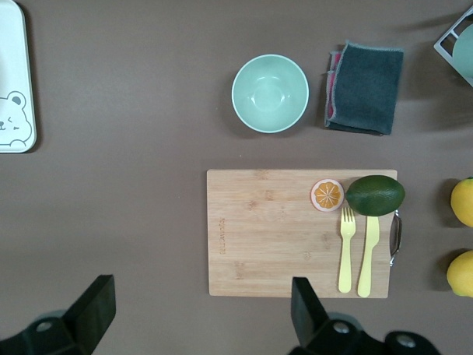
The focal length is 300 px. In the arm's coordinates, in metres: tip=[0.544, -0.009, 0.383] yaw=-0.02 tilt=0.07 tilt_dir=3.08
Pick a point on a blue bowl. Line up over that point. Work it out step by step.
Blue bowl: at (269, 93)
Spot straight below the gripper: (232, 184)
Gap right in the image ≈ 0.065 m
Gap up in the image ≈ 0.156 m
Image right, in the arm's axes = (cos(yaw), sin(yaw)) = (cos(-0.02), sin(-0.02)) = (1.000, -0.020)
Image up, in the arm's axes = (-sin(yaw), cos(yaw)) = (0.020, 1.000)
Move = gap right · image right + gap up · image up = 0.065 · (1.000, -0.020) + 0.156 · (0.020, 1.000) = (0.068, 0.155) m
Target = tip + move = (0.544, -0.009) + (0.068, 0.155) = (0.612, 0.146) m
Distance to move = √(0.068² + 0.155²) = 0.169 m
Lined up to begin with (within 0.02 m)? 0.169 ≥ 0.02, so no
